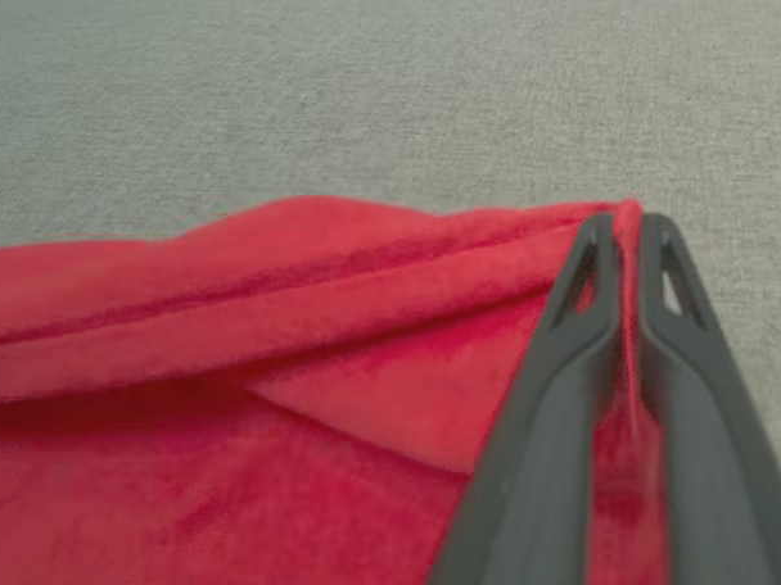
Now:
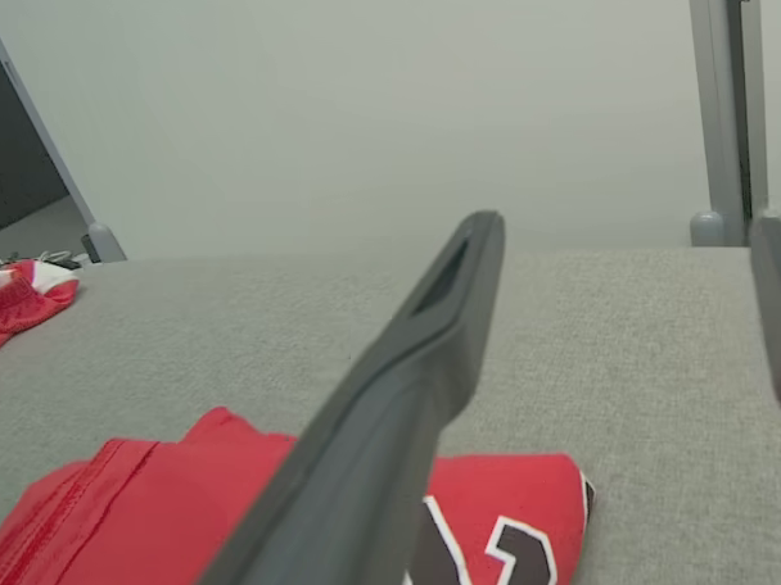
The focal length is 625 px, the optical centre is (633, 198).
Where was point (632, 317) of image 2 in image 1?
[292, 59]
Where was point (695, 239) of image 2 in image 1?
out of view
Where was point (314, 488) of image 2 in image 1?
on the gripper
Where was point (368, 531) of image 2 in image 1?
on the gripper
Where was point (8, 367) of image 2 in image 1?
out of view
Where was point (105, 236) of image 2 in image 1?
out of view
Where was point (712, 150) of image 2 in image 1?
out of view
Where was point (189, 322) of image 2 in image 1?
out of view
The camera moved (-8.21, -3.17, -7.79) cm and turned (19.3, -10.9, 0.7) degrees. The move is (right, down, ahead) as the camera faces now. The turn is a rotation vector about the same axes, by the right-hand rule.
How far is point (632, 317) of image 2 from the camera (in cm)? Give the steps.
Same point in image 1: (292, 59)
Lens distortion: small
Without the rotation = (292, 59) rotated by (-19.3, 10.9, -0.7) degrees = (438, 278)
Shift in x = 438 - 632 = -194 px
Pixels from centre = 438 - 633 = -195 px
Depth = (focal length * move right - pixels from centre * move ahead) / shift = (625 * (-8.21) - (-195) * (-7.79)) / (-194) = (-5131.25 - 1519.05) / (-194) = -6650.3 / (-194) = 34.3 cm
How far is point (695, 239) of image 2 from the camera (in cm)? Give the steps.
Same point in image 1: out of view, so can't triangulate
Depth by eye ~ 70.1 cm
